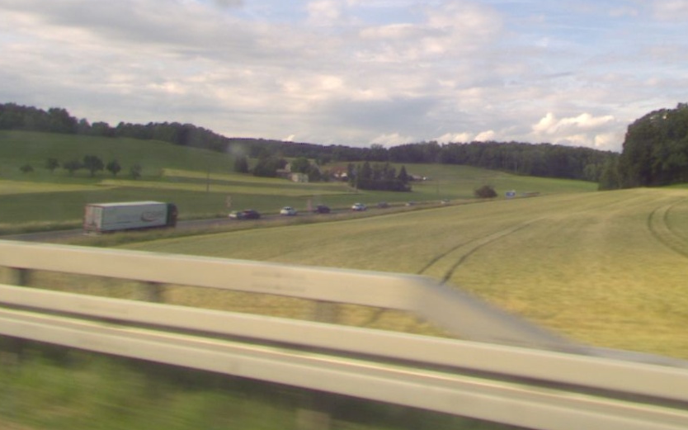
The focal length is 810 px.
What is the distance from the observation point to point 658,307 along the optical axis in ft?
94.9

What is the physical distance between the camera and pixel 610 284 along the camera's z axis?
3592 centimetres

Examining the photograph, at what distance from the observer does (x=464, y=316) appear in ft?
95.3

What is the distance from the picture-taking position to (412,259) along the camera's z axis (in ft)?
169

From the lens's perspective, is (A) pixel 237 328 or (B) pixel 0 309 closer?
(B) pixel 0 309

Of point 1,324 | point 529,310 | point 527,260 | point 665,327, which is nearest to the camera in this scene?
point 1,324

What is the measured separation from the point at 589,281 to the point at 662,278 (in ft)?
11.0

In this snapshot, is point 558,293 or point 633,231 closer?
point 558,293

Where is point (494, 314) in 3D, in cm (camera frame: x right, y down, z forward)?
(559, 351, 2951)

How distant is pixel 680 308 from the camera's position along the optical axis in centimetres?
2823

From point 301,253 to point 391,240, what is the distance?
15.5 metres

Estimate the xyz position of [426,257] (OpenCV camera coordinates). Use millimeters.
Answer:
(5652, 2654, 53696)

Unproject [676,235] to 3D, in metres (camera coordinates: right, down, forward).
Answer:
(27.37, 1.66, 64.08)

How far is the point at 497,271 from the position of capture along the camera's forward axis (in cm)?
4279

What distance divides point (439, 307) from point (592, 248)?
25664 millimetres

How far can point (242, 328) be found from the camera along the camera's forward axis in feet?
92.0

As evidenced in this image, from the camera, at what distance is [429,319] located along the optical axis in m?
29.3

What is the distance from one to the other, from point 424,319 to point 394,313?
1272 mm

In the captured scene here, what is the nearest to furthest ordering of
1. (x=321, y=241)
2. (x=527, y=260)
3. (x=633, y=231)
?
(x=527, y=260), (x=633, y=231), (x=321, y=241)

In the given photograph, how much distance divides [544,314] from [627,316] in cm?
293

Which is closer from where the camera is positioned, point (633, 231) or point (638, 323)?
point (638, 323)

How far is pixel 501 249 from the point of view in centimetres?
5621

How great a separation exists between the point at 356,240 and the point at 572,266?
114 feet
